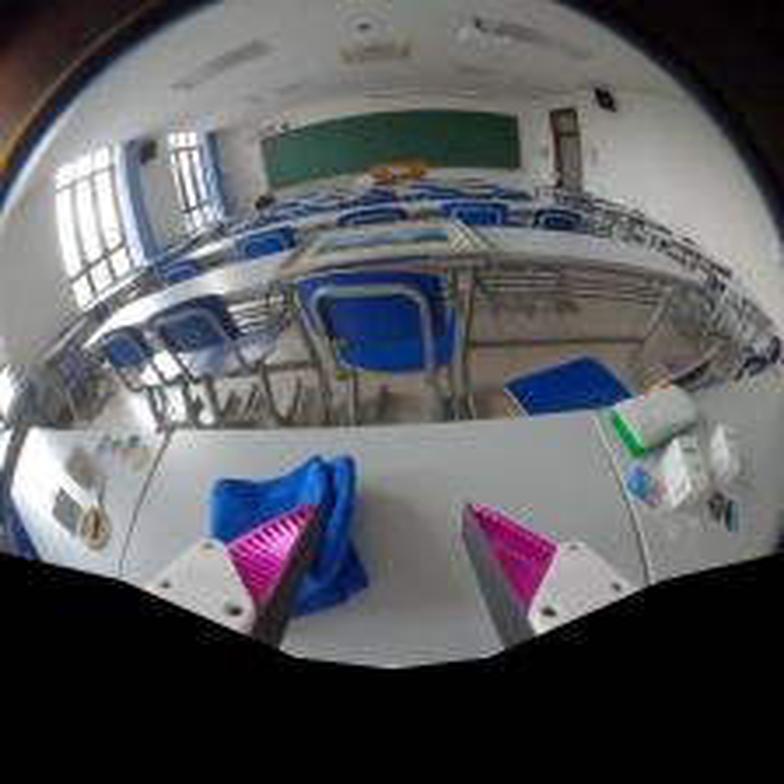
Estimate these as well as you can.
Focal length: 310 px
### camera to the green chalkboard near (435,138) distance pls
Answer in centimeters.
452.4 cm.

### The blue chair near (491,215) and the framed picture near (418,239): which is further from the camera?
The blue chair.

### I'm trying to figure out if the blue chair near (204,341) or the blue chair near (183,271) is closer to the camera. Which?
The blue chair near (204,341).

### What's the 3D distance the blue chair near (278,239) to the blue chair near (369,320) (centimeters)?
122.0 cm.

